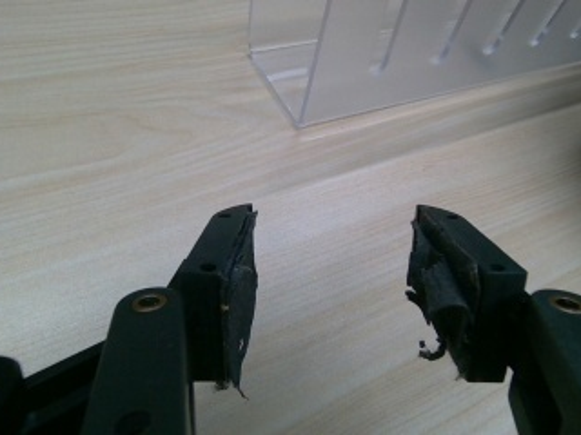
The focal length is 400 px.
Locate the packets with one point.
I can't spot any packets.
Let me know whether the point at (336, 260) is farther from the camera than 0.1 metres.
Yes.
